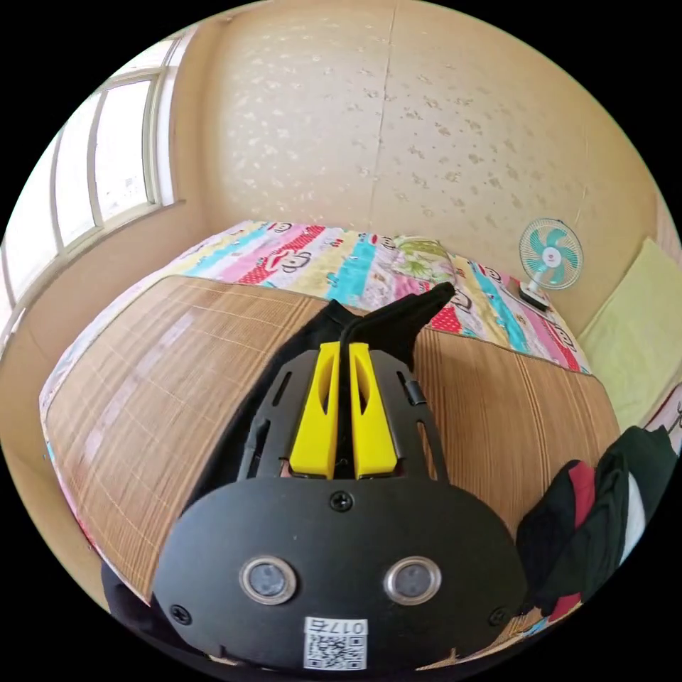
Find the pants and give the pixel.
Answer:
(388,319)

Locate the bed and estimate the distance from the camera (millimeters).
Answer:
(298, 251), 787 millimeters

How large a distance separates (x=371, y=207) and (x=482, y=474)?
119.7 centimetres

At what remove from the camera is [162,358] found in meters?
0.377

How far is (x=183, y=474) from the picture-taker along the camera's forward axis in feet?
0.765

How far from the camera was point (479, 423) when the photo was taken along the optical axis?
34.5 centimetres

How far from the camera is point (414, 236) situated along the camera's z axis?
90.5 cm

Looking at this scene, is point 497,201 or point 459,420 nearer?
point 459,420

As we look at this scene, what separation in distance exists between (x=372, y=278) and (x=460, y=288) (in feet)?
1.220

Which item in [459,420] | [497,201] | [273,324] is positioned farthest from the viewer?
[497,201]

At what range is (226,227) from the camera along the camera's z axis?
117.5 centimetres

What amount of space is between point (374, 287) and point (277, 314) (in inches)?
12.96

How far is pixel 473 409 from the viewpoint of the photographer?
0.365 metres

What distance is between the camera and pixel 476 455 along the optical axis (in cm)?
30.3

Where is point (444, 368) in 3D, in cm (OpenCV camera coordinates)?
(23.9, 4.8, 43.5)

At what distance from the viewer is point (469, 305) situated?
63.0 cm

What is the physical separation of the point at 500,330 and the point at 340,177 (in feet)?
3.473

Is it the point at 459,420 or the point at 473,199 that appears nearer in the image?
the point at 459,420

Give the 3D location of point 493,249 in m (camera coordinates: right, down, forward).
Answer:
(0.853, -0.555, 0.862)
